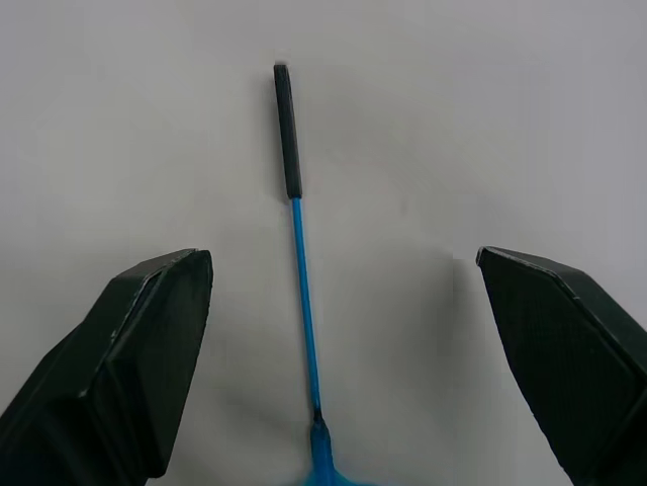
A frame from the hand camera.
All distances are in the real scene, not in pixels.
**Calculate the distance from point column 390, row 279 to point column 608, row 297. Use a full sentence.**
The 3D distance between point column 390, row 279 and point column 608, row 297 comes to 0.051 metres.

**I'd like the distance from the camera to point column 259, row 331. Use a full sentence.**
From where the picture was taken, point column 259, row 331 is about 0.104 metres away.

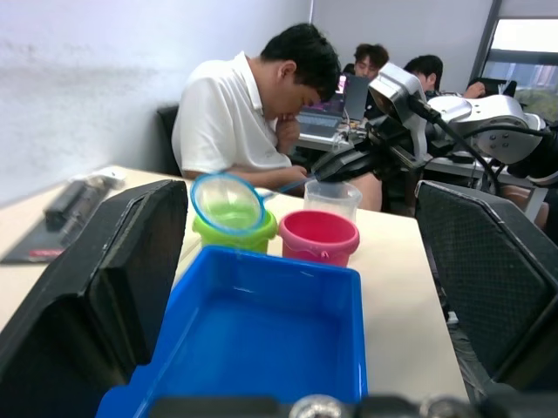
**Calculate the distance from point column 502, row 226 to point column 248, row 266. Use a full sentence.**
The 3D distance between point column 502, row 226 and point column 248, row 266 comes to 0.361 metres.

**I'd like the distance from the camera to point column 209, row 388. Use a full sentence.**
From where the picture was taken, point column 209, row 388 is about 0.316 metres away.

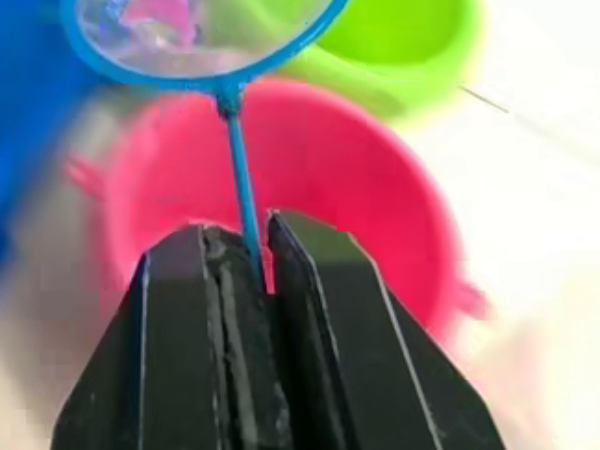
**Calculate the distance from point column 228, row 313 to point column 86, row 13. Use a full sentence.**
The 3D distance between point column 228, row 313 and point column 86, row 13 comes to 0.128 metres.

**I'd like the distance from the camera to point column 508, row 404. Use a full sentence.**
From where the picture was taken, point column 508, row 404 is about 0.310 metres away.

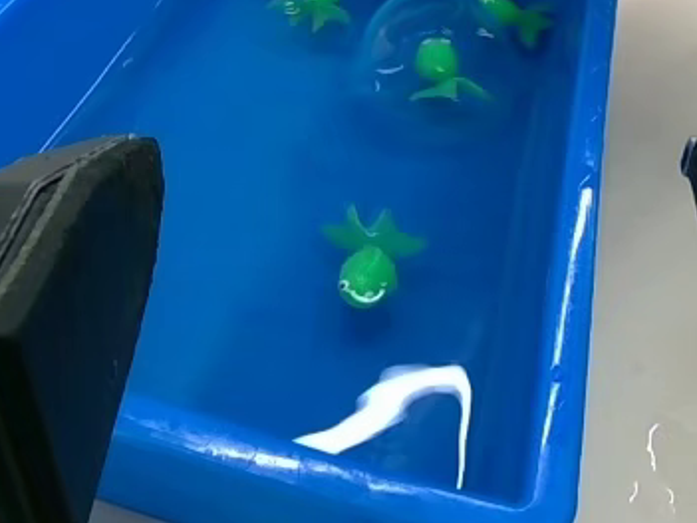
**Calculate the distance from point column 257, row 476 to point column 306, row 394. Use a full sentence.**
The 3D distance between point column 257, row 476 and point column 306, row 394 comes to 0.071 metres.

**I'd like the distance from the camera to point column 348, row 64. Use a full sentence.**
From where the picture was taken, point column 348, row 64 is about 0.325 metres away.

